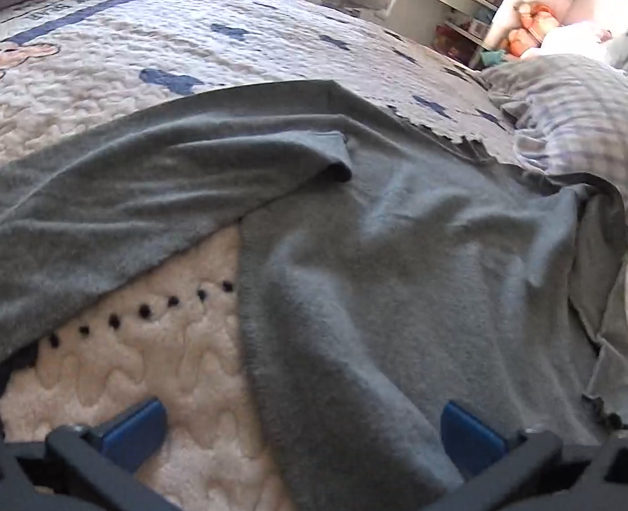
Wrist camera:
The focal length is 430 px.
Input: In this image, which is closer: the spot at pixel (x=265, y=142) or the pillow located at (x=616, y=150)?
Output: spot at pixel (x=265, y=142)
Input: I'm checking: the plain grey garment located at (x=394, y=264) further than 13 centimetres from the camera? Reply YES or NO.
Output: YES
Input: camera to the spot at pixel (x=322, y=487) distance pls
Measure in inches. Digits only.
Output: 5.2
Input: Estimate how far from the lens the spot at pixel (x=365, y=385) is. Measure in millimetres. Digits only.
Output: 158
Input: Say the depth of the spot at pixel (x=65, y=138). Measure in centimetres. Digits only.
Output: 22.5
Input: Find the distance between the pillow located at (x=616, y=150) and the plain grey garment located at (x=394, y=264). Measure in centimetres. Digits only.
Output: 58.4
